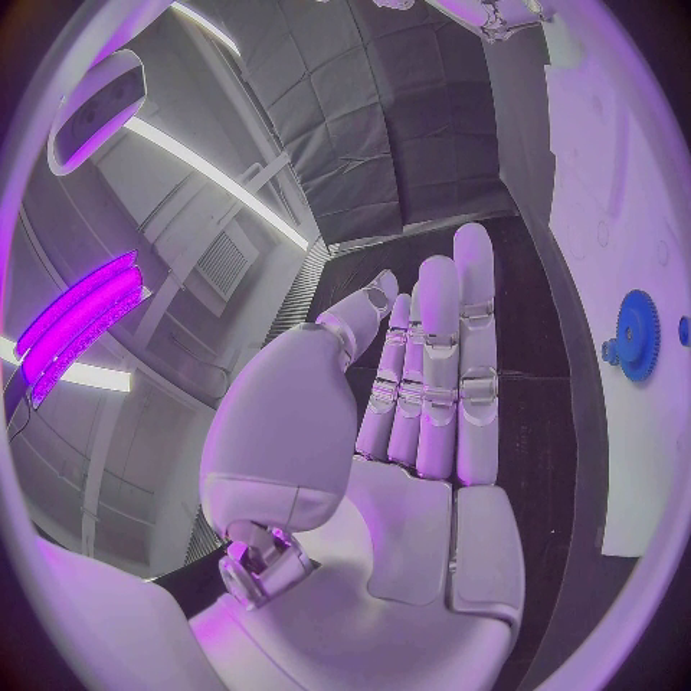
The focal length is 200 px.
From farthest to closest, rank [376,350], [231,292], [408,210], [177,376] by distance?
[231,292], [177,376], [408,210], [376,350]

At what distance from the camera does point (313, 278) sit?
4.287 feet

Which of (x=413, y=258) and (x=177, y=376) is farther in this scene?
(x=177, y=376)

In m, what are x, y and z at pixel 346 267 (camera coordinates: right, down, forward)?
(-0.016, -0.401, 1.177)

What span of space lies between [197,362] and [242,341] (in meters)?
0.417

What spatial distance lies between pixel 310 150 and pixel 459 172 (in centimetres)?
81.9

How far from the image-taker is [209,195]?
4.288 feet

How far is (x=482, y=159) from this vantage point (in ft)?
2.073

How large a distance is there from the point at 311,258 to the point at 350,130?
2.741 feet

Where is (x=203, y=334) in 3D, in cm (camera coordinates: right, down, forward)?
(-120.7, -8.4, 135.8)

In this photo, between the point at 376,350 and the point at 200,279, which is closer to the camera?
the point at 376,350

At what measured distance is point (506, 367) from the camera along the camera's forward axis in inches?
22.53

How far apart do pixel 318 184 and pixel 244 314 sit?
3.599 feet

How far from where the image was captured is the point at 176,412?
3.893 feet

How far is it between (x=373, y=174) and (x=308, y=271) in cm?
72.0

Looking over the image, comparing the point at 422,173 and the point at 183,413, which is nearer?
the point at 422,173

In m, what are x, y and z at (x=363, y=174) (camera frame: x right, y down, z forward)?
(0.081, -0.758, 0.912)

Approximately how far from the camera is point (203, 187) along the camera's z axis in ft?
4.150

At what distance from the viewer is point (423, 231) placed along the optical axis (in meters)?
0.977

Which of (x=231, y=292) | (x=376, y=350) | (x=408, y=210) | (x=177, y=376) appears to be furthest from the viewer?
(x=231, y=292)

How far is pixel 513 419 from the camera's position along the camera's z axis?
0.524 metres

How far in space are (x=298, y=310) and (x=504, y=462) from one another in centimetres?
123.8

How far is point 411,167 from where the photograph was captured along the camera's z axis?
815 mm
